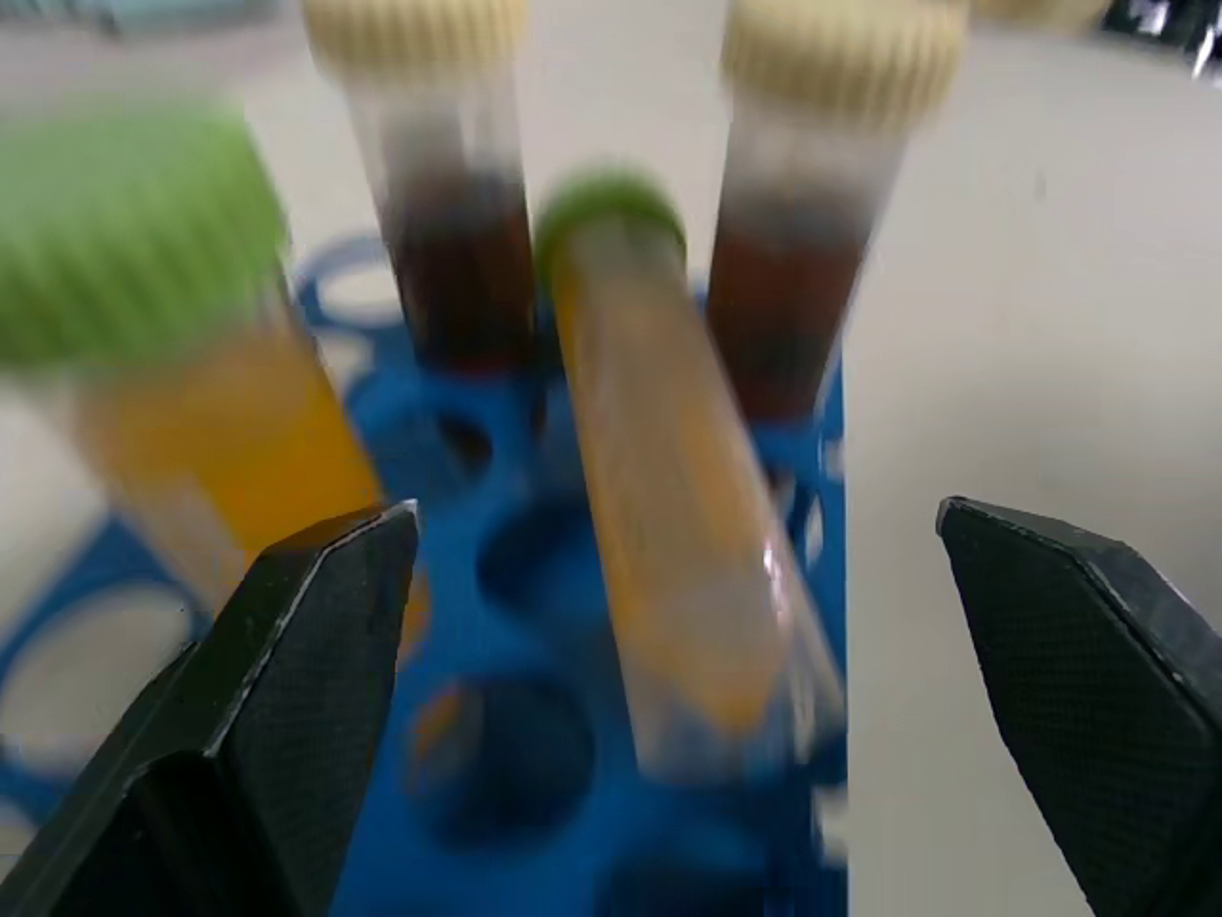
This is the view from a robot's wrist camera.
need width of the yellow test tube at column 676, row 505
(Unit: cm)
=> 2.7 cm.
